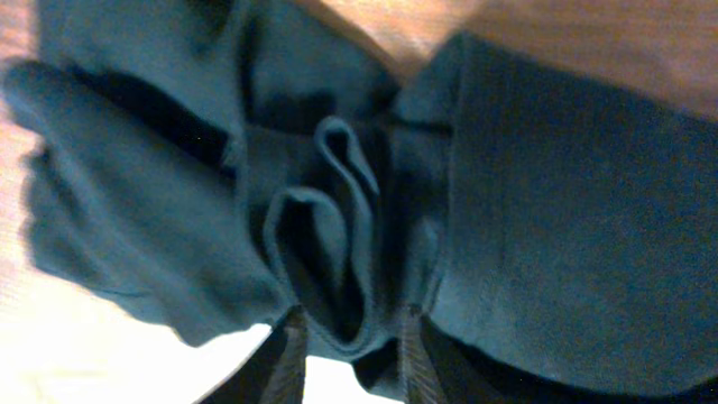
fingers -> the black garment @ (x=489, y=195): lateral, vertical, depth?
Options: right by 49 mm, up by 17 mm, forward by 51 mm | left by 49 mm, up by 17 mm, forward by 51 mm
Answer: right by 49 mm, up by 17 mm, forward by 51 mm
